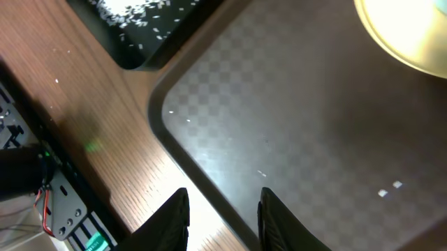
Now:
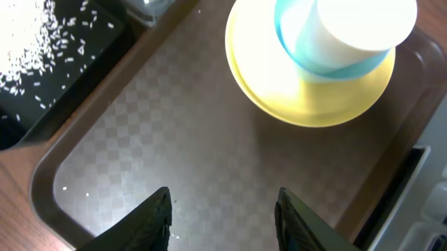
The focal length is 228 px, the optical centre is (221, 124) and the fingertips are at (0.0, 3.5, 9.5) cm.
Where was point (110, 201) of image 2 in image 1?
[206, 130]
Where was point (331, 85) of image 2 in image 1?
out of view
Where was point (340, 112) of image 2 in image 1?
out of view
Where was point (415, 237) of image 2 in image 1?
out of view
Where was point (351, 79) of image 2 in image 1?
out of view
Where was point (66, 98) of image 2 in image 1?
[178, 32]
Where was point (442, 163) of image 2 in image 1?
out of view
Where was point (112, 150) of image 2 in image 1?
[213, 84]
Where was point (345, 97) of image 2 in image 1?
out of view
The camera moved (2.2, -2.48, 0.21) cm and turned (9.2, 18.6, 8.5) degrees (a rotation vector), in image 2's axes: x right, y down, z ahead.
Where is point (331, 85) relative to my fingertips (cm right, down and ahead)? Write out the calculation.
Same point in image 1: out of view, so can't triangulate
Depth by eye ≈ 25.1 cm
Right of the camera = (x - centre x) · depth / focal length = (331 - 221) · 25.1 / 228 = 12.1 cm
Down from the camera = (y - centre y) · depth / focal length = (85 - 124) · 25.1 / 228 = -4.3 cm
Offset = (right, down, depth) - fingertips = (12.1, -4.3, 25.1) - (0.0, 3.5, 9.5) = (12.1, -7.8, 15.6) cm
Between the fingers? no
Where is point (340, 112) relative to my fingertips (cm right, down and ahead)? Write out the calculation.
Same point in image 1: out of view, so can't triangulate
Depth by eye ≈ 24.1 cm
Right of the camera = (x - centre x) · depth / focal length = (340 - 221) · 24.1 / 228 = 12.6 cm
Down from the camera = (y - centre y) · depth / focal length = (112 - 124) · 24.1 / 228 = -1.3 cm
Offset = (right, down, depth) - fingertips = (12.6, -1.3, 24.1) - (0.0, 3.5, 9.5) = (12.6, -4.8, 14.6) cm
Between the fingers? no
